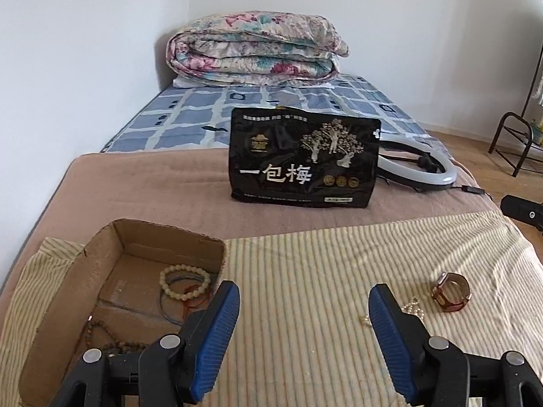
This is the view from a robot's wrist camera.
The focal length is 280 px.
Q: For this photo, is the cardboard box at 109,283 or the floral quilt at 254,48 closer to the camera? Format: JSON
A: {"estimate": "cardboard box"}
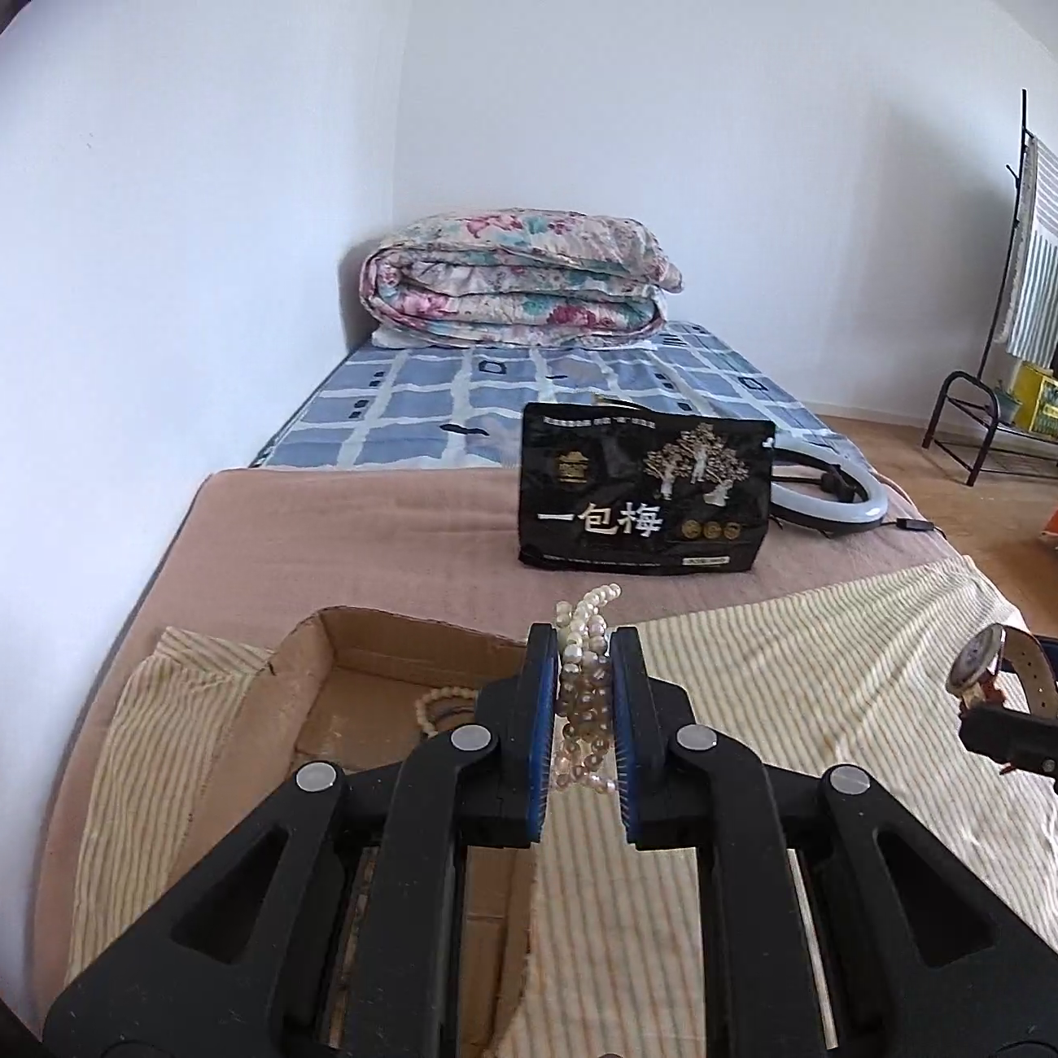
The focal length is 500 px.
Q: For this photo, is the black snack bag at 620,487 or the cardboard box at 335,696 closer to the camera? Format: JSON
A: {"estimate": "cardboard box"}
